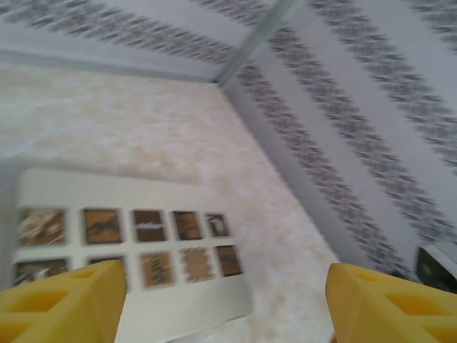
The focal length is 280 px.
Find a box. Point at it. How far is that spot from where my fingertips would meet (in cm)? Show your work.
Where the fingertips would meet: at (226, 276), depth ≈ 9.4 cm
Box: at (143, 286), depth ≈ 27.0 cm
Forward = object depth − fingertip depth = 27.0 − 9.4 = 17.6 cm
Right of the fingertips ≈ -7.9 cm
Down from the fingertips ≈ 7.5 cm
Straight-line distance = √(forward² + right² + down²) = √(17.6² + (-7.9)² + 7.5²) = 20.7 cm
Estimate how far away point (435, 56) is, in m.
0.575
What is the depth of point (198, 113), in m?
0.670
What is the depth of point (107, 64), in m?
0.577
